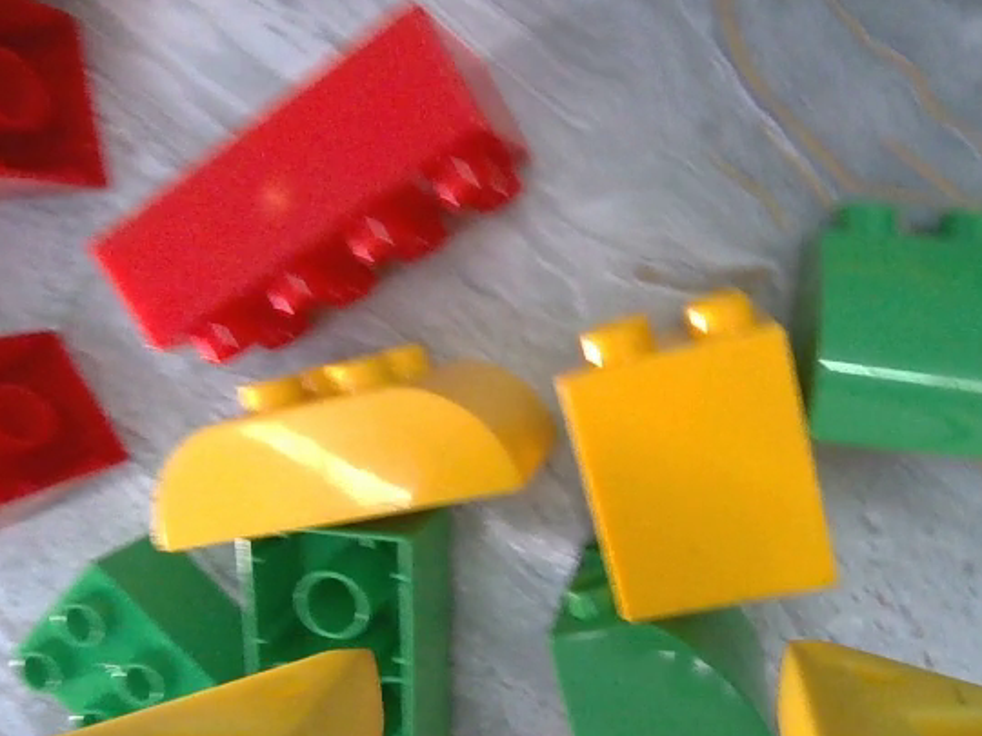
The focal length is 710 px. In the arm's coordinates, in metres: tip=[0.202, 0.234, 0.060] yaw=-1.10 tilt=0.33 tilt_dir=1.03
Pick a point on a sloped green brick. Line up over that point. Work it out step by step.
Sloped green brick: at (662, 704)
Where the gripper would land: (598, 628)
Offset right in the picture ≈ 0.010 m
Offset up in the picture ≈ -0.012 m
Picture right, in the arm's axes = (cos(yaw), sin(yaw)) = (cos(-1.10), sin(-1.10)) = (0.454, -0.891)
Picture up, in the arm's axes = (-sin(yaw), cos(yaw)) = (0.891, 0.454)
Move = offset right × picture right + offset up × picture up = 0.010 × (0.454, -0.891) + (-0.012) × (0.891, 0.454) = (-0.006, -0.014) m
Target = tip + move = (0.202, 0.234) + (-0.006, -0.014) = (0.196, 0.220) m
Length of the move = √((-0.006)² + (-0.014)²) = 0.015 m
Lined up to begin with (within 0.02 m)? 0.015 < 0.02, so yes
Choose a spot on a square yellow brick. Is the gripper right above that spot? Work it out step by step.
Square yellow brick: at (695, 466)
Where the gripper would land: (598, 628)
Offset right in the picture ≈ 0.014 m
Offset up in the picture ≈ 0.025 m
Picture right, in the arm's axes = (cos(yaw), sin(yaw)) = (cos(-1.10), sin(-1.10)) = (0.454, -0.891)
Picture up, in the arm's axes = (-sin(yaw), cos(yaw)) = (0.891, 0.454)
Move = offset right × picture right + offset up × picture up = 0.014 × (0.454, -0.891) + 0.025 × (0.891, 0.454) = (0.029, -0.001) m
Target = tip + move = (0.202, 0.234) + (0.029, -0.001) = (0.231, 0.233) m
Length of the move = √(0.029² + (-0.001)²) = 0.029 m
Lined up (within 0.02 m)? 0.029 ≥ 0.02, so no
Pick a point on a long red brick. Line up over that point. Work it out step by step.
Long red brick: at (310, 184)
Where the gripper would land: (598, 628)
Offset right in the picture ≈ -0.040 m
Offset up in the picture ≈ 0.066 m
Picture right, in the arm's axes = (cos(yaw), sin(yaw)) = (cos(-1.10), sin(-1.10)) = (0.454, -0.891)
Picture up, in the arm's axes = (-sin(yaw), cos(yaw)) = (0.891, 0.454)
Move = offset right × picture right + offset up × picture up = -0.040 × (0.454, -0.891) + 0.066 × (0.891, 0.454) = (0.041, 0.066) m
Target = tip + move = (0.202, 0.234) + (0.041, 0.066) = (0.243, 0.300) m
Length of the move = √(0.041² + 0.066²) = 0.078 m
Lined up to begin with (within 0.02 m)? 0.078 ≥ 0.02, so no
